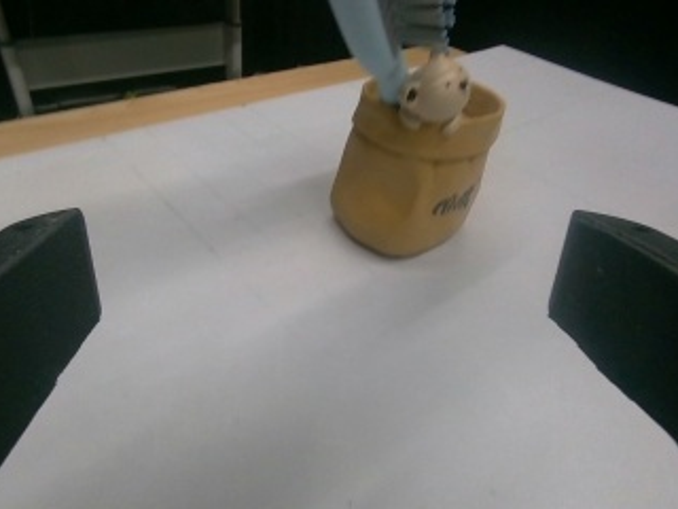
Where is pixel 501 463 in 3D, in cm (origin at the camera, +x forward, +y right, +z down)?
(17.3, 5.9, 7.7)

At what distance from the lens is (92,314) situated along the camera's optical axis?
84 millimetres

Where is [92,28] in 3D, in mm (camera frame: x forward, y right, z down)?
(1381, -776, -711)

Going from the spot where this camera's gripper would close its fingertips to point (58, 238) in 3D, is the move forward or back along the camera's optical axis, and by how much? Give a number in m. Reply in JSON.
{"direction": "back", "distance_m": 0.034}

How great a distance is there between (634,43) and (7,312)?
1.335 metres

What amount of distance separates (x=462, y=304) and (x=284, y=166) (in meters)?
0.156

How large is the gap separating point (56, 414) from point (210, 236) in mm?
118

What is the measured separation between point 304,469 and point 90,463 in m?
0.073

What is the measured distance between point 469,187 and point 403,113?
62mm

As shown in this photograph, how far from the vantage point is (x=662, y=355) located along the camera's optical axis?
0.245 ft

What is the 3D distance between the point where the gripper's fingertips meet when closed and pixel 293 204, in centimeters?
17.9

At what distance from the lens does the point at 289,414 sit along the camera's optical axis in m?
0.174

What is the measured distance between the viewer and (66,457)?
0.148 m

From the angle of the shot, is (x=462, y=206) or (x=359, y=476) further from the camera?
(x=462, y=206)

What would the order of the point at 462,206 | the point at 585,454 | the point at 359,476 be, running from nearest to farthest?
1. the point at 359,476
2. the point at 585,454
3. the point at 462,206

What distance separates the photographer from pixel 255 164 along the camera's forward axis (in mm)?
315

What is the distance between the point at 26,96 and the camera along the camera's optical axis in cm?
131.1

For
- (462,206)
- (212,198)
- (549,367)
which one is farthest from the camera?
(212,198)

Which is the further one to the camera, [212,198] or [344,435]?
[212,198]

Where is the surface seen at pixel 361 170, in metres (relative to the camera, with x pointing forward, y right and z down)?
(0.238, 0.011, -0.043)

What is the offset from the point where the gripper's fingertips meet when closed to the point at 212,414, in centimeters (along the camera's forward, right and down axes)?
(6.1, -4.3, 6.4)

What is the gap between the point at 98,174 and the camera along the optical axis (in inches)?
11.03

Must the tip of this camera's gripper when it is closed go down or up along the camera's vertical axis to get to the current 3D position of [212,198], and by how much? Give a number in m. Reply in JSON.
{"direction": "up", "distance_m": 0.030}

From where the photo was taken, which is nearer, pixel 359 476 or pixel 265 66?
pixel 359 476

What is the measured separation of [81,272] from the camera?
8.0 cm

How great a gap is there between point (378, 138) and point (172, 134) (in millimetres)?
184

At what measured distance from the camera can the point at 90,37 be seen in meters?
1.385
